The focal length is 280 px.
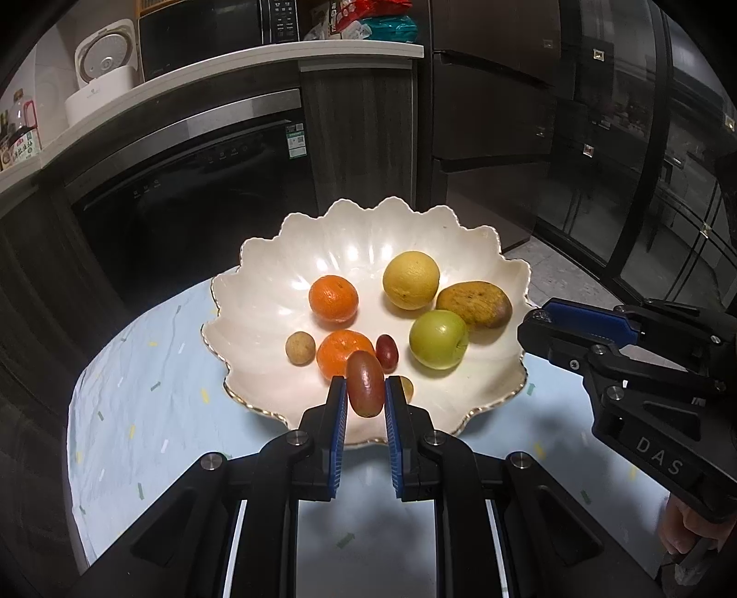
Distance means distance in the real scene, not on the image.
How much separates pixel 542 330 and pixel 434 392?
118 millimetres

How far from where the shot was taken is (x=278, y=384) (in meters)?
0.213

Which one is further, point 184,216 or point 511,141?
point 511,141

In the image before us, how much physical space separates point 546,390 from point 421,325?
0.443 ft

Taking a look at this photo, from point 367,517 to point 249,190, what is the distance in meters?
0.669

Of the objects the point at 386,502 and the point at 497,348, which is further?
the point at 497,348

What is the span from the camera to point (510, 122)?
711mm

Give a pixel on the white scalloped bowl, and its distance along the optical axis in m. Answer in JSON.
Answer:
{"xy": [259, 256], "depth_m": 0.282}

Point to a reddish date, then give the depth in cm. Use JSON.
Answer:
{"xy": [364, 384], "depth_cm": 11.7}

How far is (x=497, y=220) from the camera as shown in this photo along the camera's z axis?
0.977 metres

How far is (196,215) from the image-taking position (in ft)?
1.809

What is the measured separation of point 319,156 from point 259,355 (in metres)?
0.583

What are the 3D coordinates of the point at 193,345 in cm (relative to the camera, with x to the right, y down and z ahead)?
(-18.9, 3.6, 26.9)

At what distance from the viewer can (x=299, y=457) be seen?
0.237ft

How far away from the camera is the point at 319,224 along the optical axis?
32.0 centimetres

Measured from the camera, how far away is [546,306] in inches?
5.34

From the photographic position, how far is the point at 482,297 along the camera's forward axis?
0.226 m

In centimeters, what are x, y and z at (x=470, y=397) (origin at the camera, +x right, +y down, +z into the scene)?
(7.7, 6.2, 18.9)

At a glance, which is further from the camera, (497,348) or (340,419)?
(497,348)
